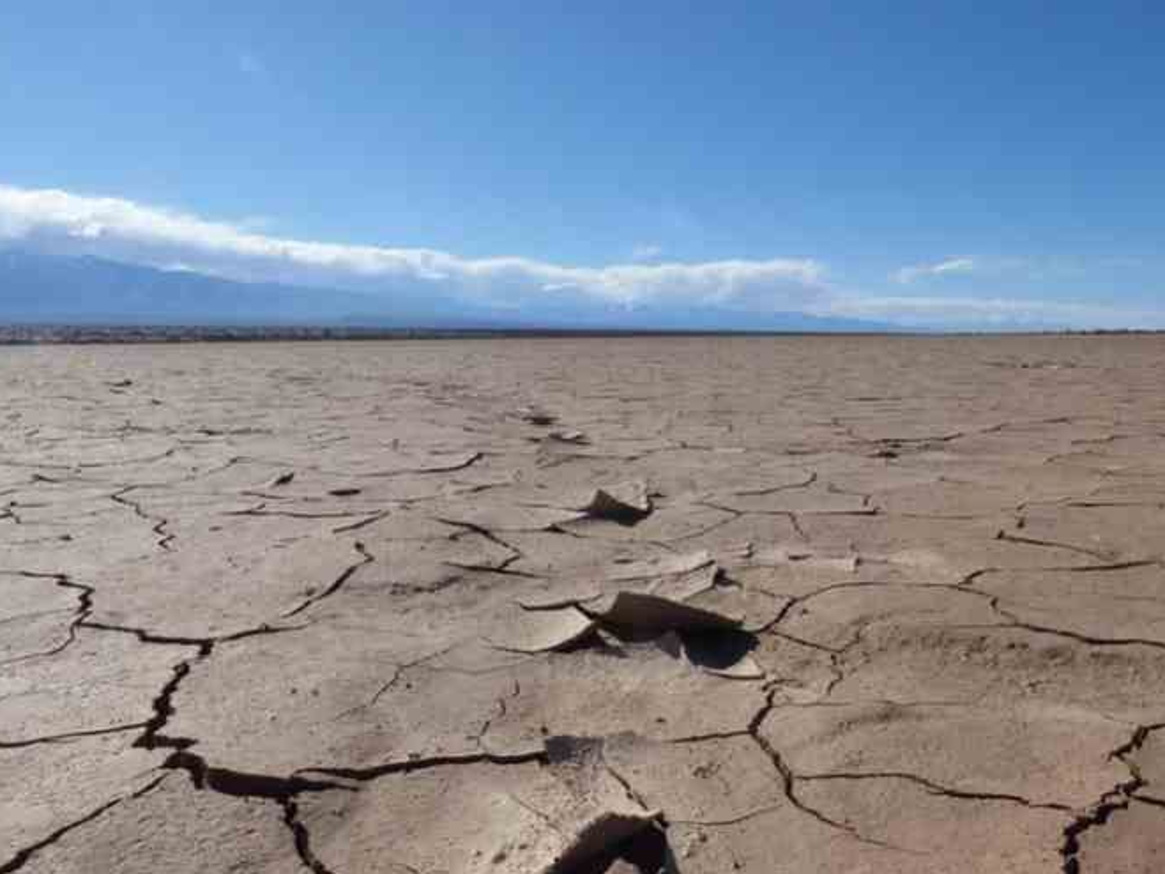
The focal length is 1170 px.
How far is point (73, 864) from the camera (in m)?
0.767
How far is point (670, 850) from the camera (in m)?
0.791
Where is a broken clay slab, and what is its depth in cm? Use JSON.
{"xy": [471, 828], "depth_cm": 82.0}
